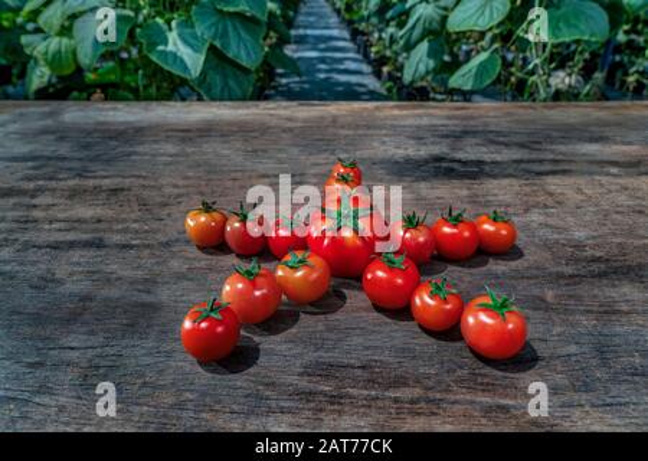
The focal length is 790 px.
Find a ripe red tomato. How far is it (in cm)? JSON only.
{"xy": [343, 239], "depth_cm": 66.5}
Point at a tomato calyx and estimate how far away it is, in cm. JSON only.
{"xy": [498, 304], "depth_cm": 58.6}
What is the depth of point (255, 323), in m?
0.63
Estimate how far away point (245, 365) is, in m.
0.58
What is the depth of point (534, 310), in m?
0.64
